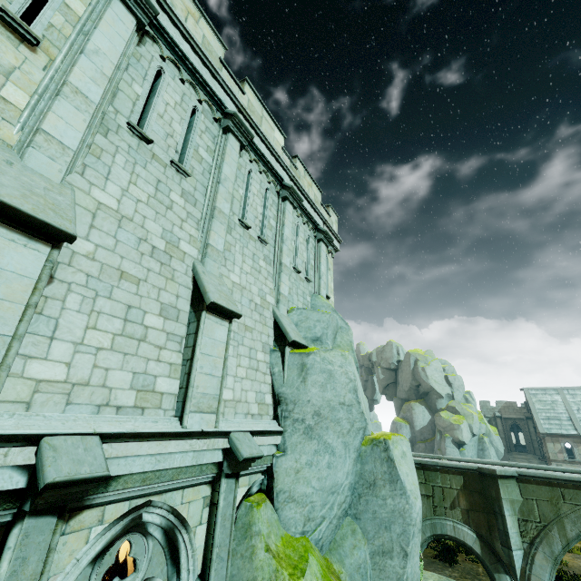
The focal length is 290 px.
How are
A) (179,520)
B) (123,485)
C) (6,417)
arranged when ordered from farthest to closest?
(179,520)
(123,485)
(6,417)

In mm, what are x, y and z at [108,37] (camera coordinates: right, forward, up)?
(-3419, 5457, 4749)

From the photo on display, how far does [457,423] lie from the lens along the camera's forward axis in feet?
128

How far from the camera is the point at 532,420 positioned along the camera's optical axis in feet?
135

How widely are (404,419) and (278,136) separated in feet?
155

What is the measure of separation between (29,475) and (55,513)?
571 mm

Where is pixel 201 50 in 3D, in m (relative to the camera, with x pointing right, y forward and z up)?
(-2.35, 7.70, 6.37)

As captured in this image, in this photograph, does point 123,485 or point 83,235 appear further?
point 83,235

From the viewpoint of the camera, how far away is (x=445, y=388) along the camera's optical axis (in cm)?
4472

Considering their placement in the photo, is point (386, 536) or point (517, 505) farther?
point (517, 505)

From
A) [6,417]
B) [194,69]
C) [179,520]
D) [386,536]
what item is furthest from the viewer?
[194,69]

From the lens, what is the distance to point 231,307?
619cm

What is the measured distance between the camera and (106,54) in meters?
5.37

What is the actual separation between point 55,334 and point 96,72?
182 inches

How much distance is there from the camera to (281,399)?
766 cm

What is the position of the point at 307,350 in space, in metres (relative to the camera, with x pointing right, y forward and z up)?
(0.49, 8.44, -1.75)

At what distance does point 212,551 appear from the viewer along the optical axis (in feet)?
16.9

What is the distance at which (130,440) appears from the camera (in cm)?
413

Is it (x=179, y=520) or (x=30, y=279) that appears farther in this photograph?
(x=179, y=520)

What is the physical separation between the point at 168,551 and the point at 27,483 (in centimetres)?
300

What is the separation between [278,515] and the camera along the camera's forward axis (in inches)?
263

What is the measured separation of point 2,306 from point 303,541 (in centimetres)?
716

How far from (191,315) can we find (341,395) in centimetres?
469
